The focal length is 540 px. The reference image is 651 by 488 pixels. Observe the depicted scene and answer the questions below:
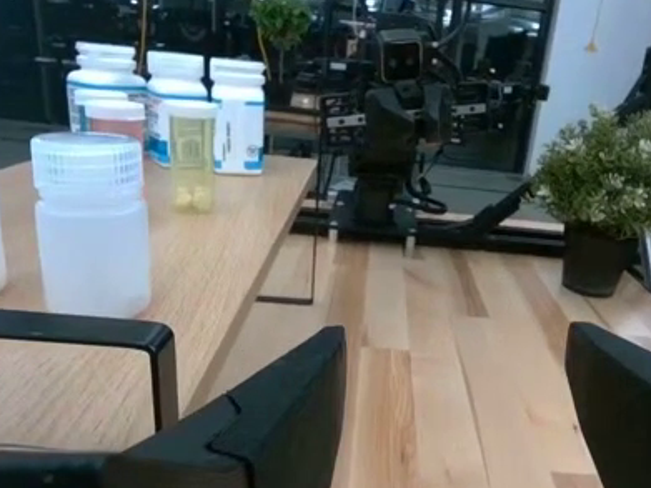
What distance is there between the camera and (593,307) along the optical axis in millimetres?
588

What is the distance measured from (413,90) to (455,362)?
0.287 m

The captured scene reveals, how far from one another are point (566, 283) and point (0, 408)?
2.021 feet

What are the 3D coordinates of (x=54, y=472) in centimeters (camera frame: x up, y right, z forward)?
(-1.5, -1.8, 3.8)

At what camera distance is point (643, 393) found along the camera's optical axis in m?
0.070

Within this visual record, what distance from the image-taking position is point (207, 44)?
3.667m

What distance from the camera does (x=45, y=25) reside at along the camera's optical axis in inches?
141.63

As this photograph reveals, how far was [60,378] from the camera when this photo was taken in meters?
0.166

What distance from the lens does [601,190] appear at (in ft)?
1.798

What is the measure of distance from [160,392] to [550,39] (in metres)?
3.973

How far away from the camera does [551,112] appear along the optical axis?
354.7cm

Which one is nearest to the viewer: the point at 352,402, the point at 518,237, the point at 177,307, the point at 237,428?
the point at 237,428

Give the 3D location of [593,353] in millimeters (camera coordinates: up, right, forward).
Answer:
(-19, 46, 87)

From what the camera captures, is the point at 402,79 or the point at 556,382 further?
the point at 402,79

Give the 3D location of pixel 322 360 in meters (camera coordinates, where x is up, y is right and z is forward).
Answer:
(-0.019, 0.000, 0.088)

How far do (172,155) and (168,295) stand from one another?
0.414ft

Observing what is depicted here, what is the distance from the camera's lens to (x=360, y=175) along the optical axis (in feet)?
2.383

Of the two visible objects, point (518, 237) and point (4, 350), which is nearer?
point (4, 350)

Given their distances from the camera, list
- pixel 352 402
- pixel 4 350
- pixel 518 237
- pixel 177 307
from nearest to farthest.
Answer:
1. pixel 4 350
2. pixel 177 307
3. pixel 352 402
4. pixel 518 237

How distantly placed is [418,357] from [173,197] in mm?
252

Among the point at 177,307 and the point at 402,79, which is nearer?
the point at 177,307

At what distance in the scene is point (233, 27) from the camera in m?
3.633

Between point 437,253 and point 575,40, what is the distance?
3465 millimetres
